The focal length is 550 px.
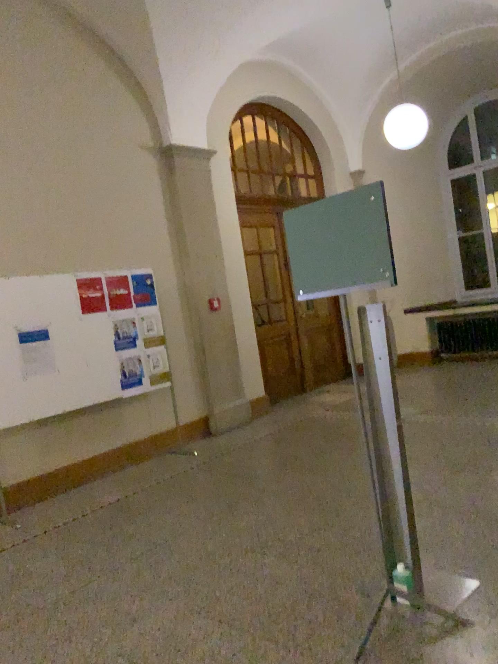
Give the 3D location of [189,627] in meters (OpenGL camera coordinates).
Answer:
(-0.27, -1.39, -2.55)

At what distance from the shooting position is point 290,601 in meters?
2.63

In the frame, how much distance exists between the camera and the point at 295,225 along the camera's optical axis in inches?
94.1

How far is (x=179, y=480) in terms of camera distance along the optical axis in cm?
486

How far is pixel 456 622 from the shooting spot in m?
2.30

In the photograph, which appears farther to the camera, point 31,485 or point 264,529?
point 31,485

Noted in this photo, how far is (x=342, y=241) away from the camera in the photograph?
2238mm

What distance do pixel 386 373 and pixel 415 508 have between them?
1.38 metres

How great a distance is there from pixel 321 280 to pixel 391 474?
37.0 inches

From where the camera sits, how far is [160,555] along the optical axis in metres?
3.36

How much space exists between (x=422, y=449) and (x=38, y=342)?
3365 mm

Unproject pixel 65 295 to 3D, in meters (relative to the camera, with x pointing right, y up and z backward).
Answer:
(-1.61, 0.26, -4.87)

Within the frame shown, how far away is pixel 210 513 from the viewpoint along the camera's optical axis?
12.9 feet

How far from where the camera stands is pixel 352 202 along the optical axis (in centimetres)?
218

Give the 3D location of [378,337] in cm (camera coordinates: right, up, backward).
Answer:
(58, -6, -244)

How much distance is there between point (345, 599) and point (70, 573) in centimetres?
168

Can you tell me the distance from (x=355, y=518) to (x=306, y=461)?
1372mm

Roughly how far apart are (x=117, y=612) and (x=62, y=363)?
8.21 ft

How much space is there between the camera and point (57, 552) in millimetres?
3621
